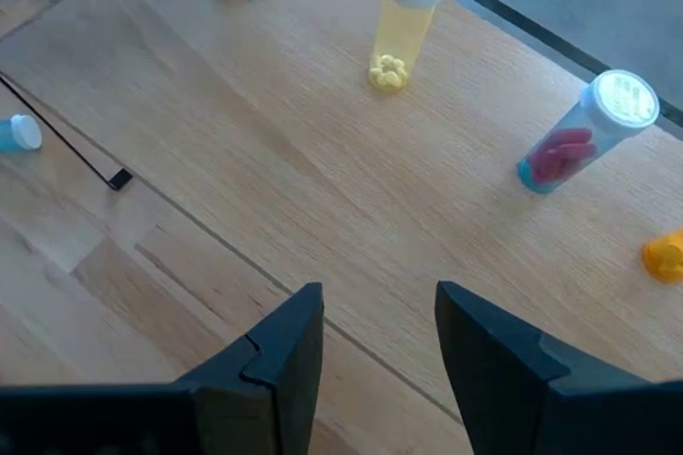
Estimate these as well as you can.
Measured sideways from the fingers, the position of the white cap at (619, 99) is 9 centimetres right.
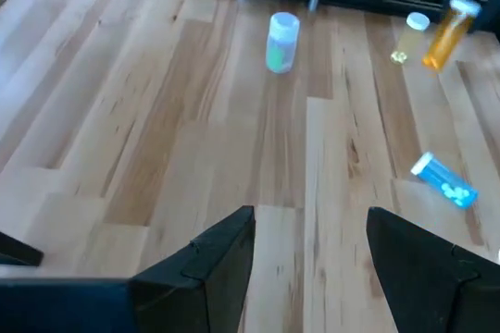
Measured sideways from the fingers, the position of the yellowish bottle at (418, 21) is 14 centimetres right.
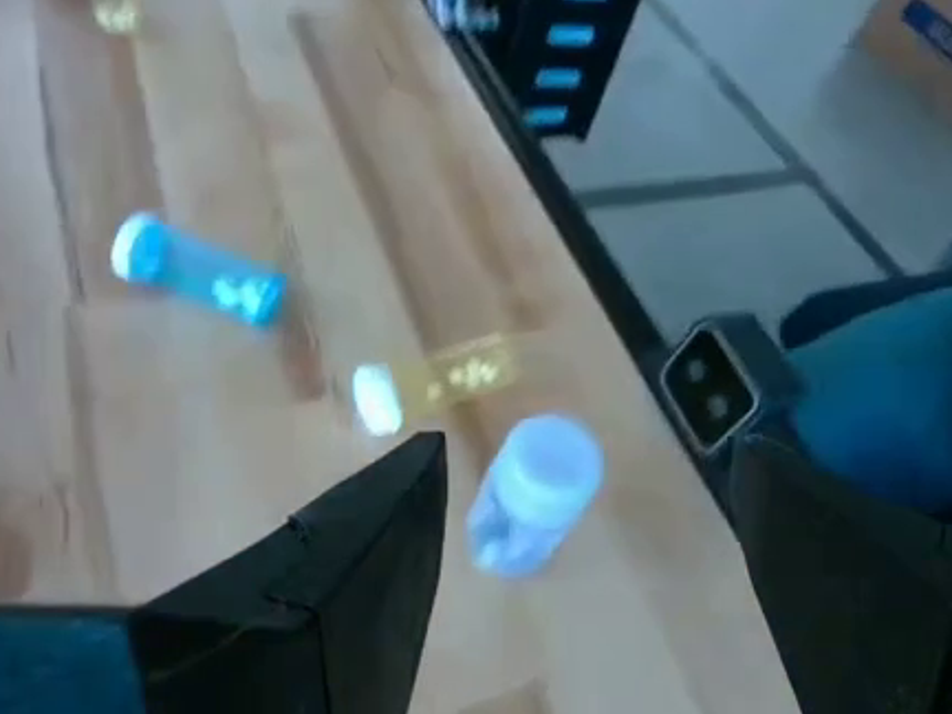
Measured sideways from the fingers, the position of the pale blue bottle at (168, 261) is 16 centimetres left.
